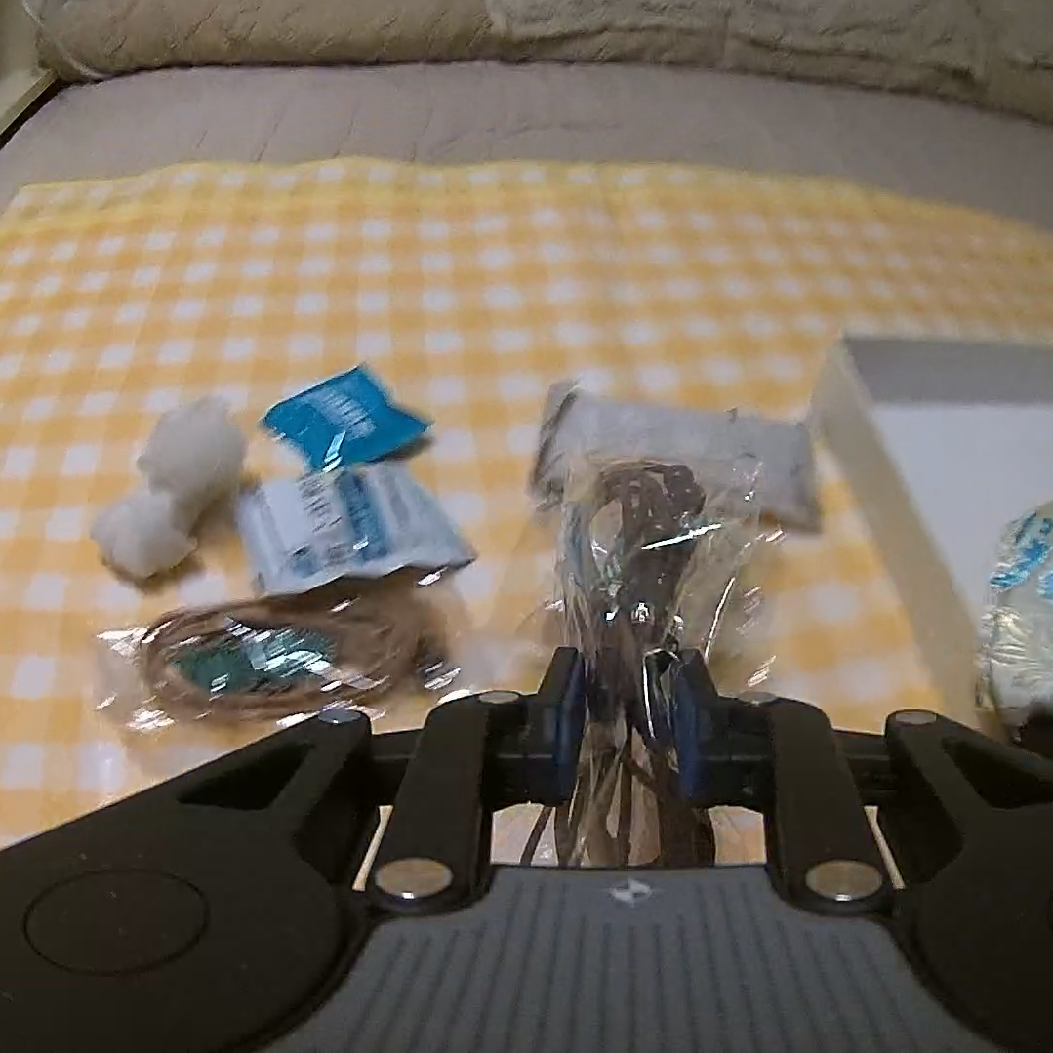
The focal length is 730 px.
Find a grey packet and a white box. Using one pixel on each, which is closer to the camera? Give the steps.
Grey packet: pixel (579, 425), depth ≈ 34.0 cm
White box: pixel (948, 442), depth ≈ 39.9 cm
Compare the depths: 34.0 < 39.9
Closer to the camera: grey packet
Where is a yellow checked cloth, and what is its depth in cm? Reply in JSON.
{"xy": [47, 389], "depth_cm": 30.0}
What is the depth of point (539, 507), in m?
0.333
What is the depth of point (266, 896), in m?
0.053
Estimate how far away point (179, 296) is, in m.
0.367
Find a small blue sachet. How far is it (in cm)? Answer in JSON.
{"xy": [345, 421], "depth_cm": 32.1}
